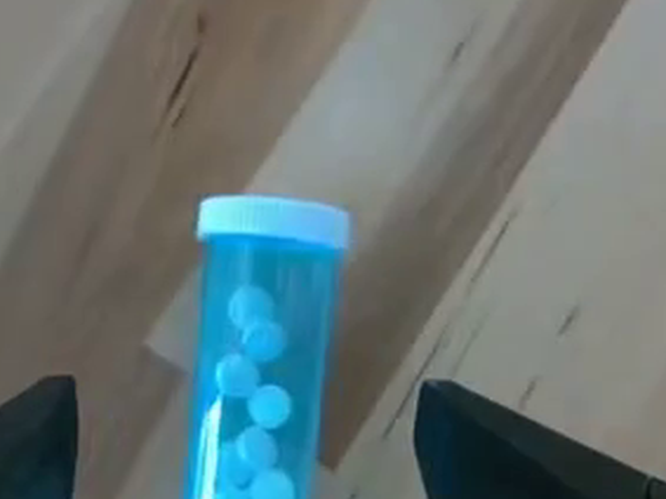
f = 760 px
[INFO] camera-to-blue pill bottle at x=255, y=384 distance: 133 millimetres
[INFO] range to point x=455, y=43: 165 millimetres
[INFO] farther of point x=269, y=446 and point x=598, y=173: point x=598, y=173
